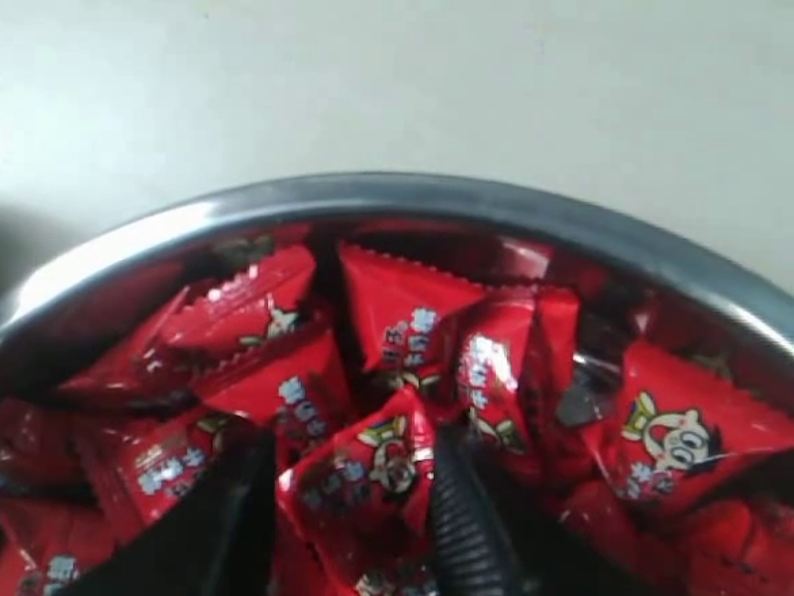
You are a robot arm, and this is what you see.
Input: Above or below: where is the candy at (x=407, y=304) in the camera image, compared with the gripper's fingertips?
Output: In the camera image, the candy at (x=407, y=304) is above the gripper's fingertips.
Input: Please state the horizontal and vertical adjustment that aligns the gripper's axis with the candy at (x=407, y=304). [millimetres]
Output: Move the gripper 10 millimetres right and 26 millimetres up.
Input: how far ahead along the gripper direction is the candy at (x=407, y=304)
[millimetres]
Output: About 16 millimetres, forward only.
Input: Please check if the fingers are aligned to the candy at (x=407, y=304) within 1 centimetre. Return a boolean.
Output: false
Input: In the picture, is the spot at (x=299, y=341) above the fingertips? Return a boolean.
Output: True.
